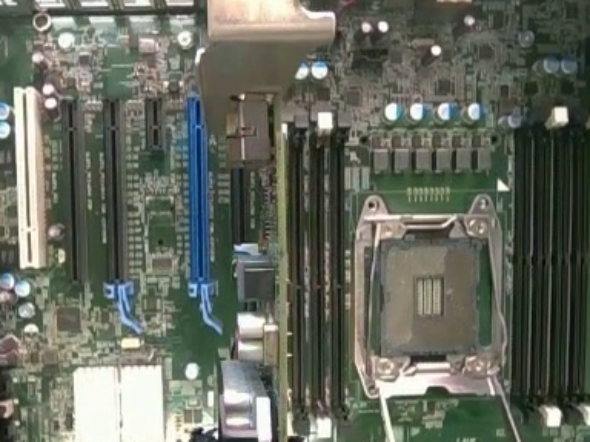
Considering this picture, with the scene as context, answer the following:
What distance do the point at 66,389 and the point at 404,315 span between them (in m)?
0.175

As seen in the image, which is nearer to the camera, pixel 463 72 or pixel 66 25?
pixel 66 25

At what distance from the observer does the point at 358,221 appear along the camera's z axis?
0.311 meters

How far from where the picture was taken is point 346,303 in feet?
1.013

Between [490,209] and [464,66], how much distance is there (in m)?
0.073

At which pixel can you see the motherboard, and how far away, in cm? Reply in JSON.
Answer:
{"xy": [120, 203], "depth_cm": 29.3}

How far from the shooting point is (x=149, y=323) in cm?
29.5

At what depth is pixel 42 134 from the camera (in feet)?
0.945

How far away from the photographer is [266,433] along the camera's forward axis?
129 mm

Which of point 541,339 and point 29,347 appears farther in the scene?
point 541,339

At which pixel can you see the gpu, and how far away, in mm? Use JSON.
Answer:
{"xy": [246, 433], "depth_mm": 128}

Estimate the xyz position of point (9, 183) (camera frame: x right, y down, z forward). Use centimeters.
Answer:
(-14.0, -1.9, 28.5)

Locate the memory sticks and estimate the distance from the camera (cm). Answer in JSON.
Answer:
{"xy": [312, 266], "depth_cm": 30.6}

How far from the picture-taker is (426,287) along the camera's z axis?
1.032 ft

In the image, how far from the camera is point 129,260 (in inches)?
11.58

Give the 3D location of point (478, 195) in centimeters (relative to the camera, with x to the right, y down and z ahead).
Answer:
(9.1, -1.2, 32.1)

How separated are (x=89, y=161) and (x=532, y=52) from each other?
0.228 m

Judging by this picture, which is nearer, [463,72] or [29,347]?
[29,347]

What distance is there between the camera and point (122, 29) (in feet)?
0.972

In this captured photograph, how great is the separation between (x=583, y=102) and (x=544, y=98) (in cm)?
1.9
